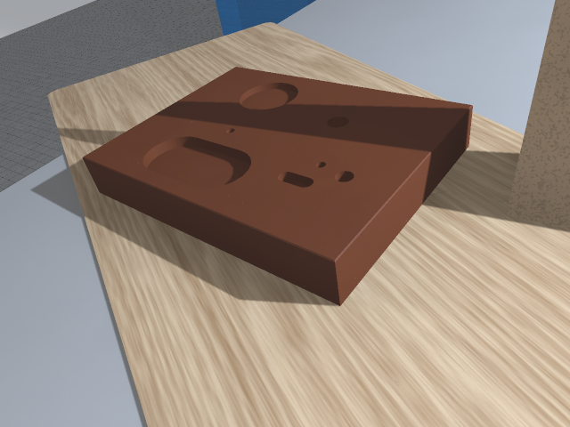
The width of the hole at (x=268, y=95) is 3 centimeters.
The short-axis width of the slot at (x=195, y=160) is 3 centimeters.
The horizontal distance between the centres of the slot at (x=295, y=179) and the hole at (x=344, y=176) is 2 centimeters.
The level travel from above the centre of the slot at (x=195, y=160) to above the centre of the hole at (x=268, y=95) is 7 centimeters.
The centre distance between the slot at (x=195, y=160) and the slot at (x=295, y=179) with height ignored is 6 centimeters.
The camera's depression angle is 38°.
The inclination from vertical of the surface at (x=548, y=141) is 18°.
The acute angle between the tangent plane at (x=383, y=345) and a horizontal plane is 0°.
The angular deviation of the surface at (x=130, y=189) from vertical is 0°.
